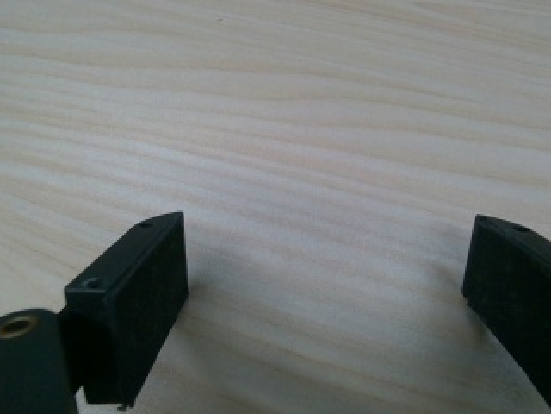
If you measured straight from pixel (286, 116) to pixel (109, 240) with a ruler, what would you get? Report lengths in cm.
My estimate is 7.1cm.
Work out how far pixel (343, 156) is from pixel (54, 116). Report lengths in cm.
Best guess: 10.5cm.
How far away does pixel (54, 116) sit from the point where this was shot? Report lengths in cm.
That's 13.7cm.
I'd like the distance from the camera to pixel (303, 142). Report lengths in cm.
The depth is 12.8cm.
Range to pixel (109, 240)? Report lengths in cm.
Maybe 11.2cm.
